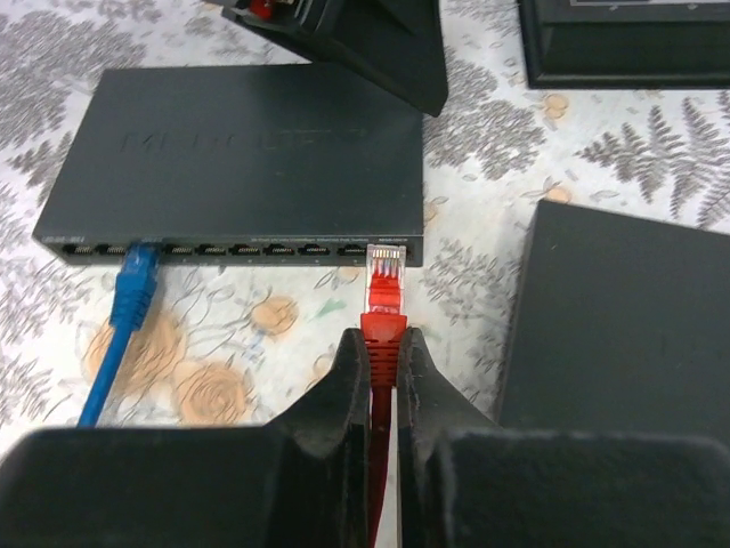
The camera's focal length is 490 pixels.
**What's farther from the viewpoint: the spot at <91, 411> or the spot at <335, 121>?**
The spot at <335, 121>.

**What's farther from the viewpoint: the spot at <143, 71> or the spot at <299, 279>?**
The spot at <143, 71>.

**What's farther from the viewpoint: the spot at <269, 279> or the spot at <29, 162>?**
The spot at <29, 162>.

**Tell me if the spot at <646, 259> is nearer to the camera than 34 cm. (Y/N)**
Y.

